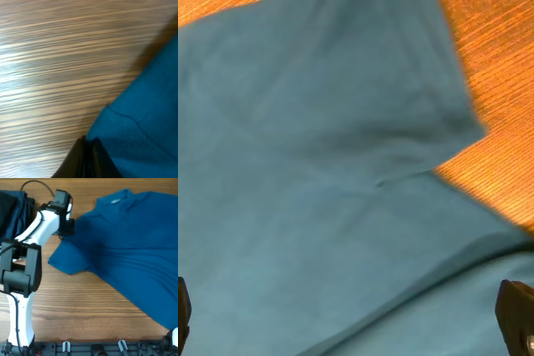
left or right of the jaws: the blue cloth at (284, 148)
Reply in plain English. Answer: For the blue cloth at (284, 148), it's left.
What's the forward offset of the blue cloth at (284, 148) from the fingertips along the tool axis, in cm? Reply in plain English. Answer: The blue cloth at (284, 148): 16.2 cm.
